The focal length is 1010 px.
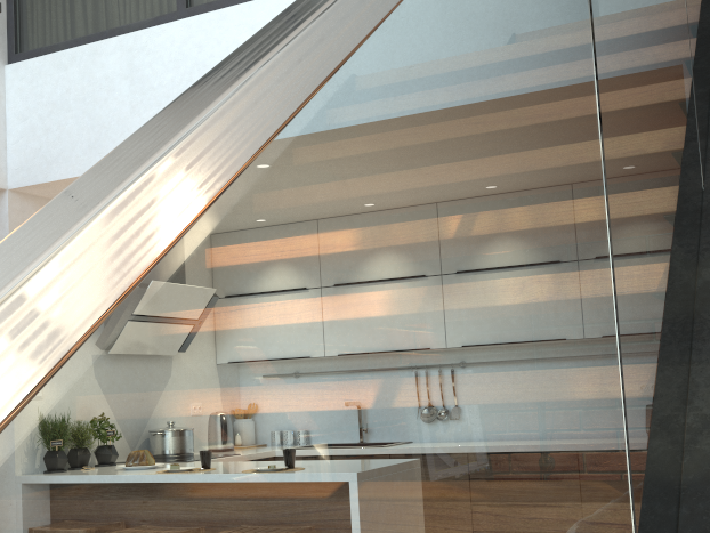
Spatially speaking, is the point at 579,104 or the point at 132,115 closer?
the point at 579,104

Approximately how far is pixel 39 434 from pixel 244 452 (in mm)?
96

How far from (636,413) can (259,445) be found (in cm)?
76

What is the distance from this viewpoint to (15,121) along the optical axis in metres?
5.44

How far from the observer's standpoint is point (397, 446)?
17.3 inches

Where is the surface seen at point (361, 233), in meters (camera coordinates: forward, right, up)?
(0.43, 0.00, 0.01)

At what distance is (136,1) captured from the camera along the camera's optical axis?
5.23m

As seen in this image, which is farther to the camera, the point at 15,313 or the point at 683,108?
the point at 683,108

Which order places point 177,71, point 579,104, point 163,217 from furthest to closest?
point 177,71 → point 579,104 → point 163,217

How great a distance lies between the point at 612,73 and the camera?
42.9 inches

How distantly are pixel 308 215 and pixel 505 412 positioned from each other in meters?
0.26

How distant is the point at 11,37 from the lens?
5.53 meters

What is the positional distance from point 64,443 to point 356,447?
18 cm

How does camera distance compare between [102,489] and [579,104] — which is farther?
[579,104]

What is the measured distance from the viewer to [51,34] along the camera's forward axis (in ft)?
17.9

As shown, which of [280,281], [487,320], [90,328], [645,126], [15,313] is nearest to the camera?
[15,313]

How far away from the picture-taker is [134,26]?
519 cm

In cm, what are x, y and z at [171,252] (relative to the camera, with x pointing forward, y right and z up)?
(29, -5, 0)

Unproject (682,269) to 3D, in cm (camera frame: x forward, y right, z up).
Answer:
(150, 47, -1)

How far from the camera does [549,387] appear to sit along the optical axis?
70cm

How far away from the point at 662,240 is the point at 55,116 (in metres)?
4.53

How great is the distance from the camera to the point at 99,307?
0.82 ft

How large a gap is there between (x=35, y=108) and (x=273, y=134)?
17.7 feet
